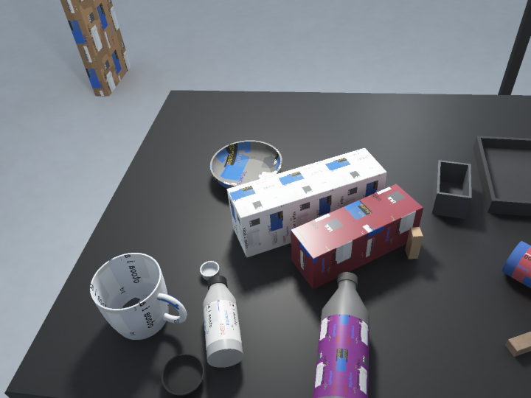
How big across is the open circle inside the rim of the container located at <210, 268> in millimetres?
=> 27 millimetres
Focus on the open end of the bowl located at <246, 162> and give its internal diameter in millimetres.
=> 136 millimetres
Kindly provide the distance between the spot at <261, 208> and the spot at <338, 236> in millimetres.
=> 127 millimetres
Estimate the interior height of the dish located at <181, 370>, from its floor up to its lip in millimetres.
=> 11 millimetres
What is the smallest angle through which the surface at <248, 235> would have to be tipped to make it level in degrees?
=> 90 deg
